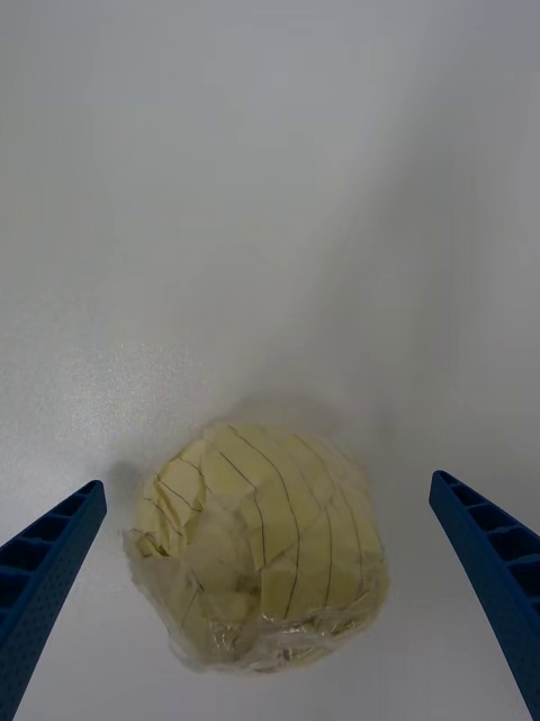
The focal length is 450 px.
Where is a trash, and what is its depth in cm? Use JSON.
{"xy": [263, 540], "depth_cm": 9.6}
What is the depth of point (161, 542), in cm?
10.6
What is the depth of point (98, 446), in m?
0.15
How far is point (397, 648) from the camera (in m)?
0.16
